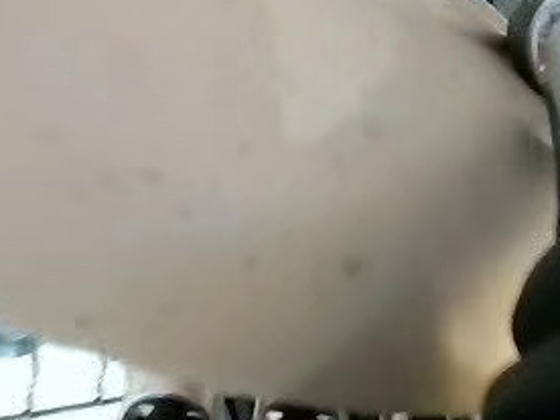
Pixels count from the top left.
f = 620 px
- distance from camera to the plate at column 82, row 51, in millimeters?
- Looks like 68 mm.
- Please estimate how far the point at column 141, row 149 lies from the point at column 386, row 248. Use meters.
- Around 0.03 m, point to point.
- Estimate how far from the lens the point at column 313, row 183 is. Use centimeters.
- It's 8 cm away.
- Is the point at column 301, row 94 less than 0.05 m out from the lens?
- no
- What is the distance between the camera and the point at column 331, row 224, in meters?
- Depth: 0.08 m.
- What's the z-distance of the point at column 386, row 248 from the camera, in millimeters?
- Looks like 81 mm.
